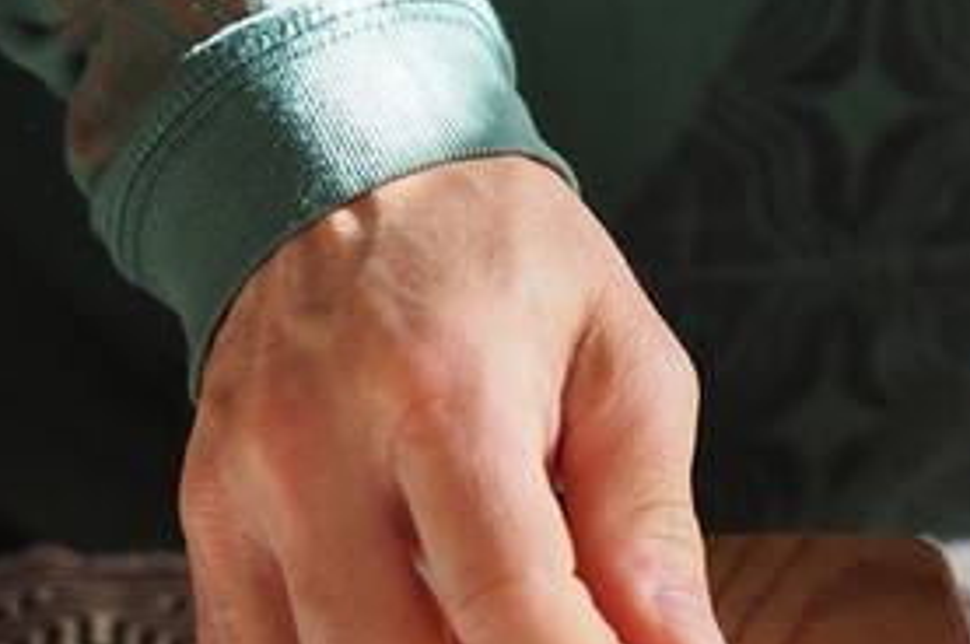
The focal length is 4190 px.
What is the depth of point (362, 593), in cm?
68.8
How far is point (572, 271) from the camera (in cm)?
70.9
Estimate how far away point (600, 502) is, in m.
0.708
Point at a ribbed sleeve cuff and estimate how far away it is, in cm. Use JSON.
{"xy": [302, 131], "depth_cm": 71.2}
